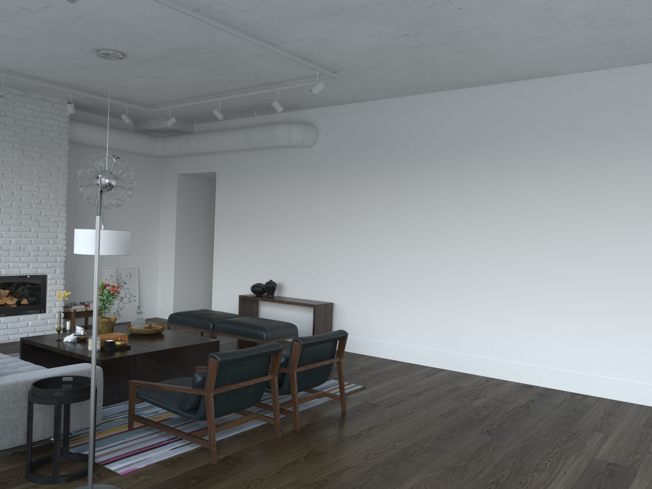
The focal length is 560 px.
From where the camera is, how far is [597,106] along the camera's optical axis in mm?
5597

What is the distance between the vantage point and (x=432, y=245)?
6.64 meters

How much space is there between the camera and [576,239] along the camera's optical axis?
5.70 metres

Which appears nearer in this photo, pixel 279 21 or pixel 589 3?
pixel 589 3

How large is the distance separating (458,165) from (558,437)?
10.5ft

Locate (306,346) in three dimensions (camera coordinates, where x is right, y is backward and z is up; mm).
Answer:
(-149, -4325, -783)

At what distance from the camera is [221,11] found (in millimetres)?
4467

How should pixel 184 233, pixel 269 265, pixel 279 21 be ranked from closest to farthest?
pixel 279 21
pixel 269 265
pixel 184 233

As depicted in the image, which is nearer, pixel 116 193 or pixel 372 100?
pixel 116 193

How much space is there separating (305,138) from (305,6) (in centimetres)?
324

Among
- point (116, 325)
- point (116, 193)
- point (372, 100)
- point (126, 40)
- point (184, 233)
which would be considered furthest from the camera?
point (184, 233)

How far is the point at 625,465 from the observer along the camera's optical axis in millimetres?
3829

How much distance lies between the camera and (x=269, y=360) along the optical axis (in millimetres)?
4118

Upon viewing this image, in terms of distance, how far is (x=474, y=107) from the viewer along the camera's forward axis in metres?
6.35

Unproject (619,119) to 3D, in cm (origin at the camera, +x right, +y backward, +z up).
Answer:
(285, -548, 121)

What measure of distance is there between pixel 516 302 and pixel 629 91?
7.72ft

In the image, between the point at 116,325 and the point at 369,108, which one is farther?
the point at 116,325

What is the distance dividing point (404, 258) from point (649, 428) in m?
3.10

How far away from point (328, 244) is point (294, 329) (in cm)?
144

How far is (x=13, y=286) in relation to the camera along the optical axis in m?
7.18

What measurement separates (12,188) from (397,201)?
4.83 metres

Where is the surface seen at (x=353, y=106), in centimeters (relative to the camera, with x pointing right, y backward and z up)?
(35, -733, 180)

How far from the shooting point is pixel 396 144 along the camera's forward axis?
694 cm
